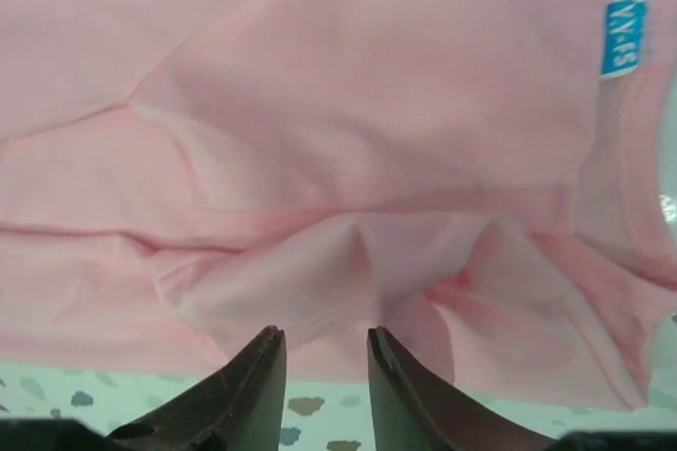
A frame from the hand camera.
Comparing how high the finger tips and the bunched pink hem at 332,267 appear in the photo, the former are lower.
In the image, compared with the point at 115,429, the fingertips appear higher.
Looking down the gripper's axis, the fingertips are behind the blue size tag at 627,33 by 7.7 centimetres.
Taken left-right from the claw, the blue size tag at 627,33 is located 9.5 centimetres to the right.
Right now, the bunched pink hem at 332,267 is 5.0 centimetres from the gripper tips.
